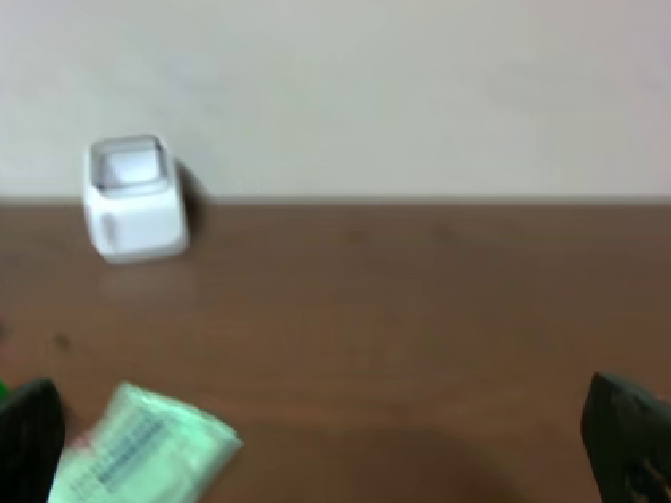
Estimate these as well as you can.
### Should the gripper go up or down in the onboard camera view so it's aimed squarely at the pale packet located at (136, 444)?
down

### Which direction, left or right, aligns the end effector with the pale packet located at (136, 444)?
left

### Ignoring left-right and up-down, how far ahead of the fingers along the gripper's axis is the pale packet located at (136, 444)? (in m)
0.137 m

